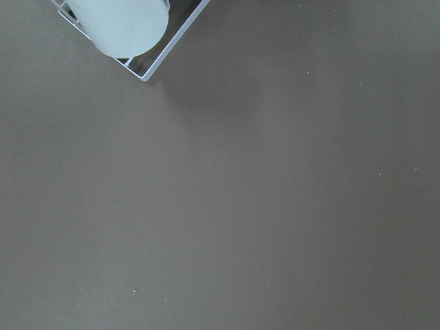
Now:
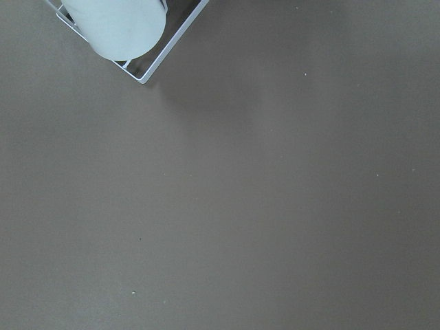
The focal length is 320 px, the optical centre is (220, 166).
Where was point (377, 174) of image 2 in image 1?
[380, 174]
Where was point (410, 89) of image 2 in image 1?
[413, 88]
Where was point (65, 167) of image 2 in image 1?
[67, 165]
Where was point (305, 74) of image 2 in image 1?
[308, 73]
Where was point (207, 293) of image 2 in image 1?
[208, 291]
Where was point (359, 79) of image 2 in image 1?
[361, 78]
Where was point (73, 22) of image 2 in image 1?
[75, 19]
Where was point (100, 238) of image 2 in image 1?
[101, 236]
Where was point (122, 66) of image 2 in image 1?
[124, 63]
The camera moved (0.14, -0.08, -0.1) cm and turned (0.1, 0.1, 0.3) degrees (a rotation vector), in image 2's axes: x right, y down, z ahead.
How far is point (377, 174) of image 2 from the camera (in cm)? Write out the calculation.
Match in image 1: (380, 174)
Lens distortion: small
Without the rotation = (380, 174) rotated by (-0.1, -0.1, -0.3) degrees = (379, 174)
Disparity in x = 379 - 377 = 2 px, too small to triangulate
Depth by eye ≈ 35.0 cm
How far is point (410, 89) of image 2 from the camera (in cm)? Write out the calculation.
Match in image 1: (413, 88)
Lens distortion: small
Without the rotation = (413, 88) rotated by (-0.1, -0.1, -0.3) degrees = (412, 88)
Disparity in x = 412 - 410 = 2 px, too small to triangulate
Depth by eye ≈ 34.9 cm
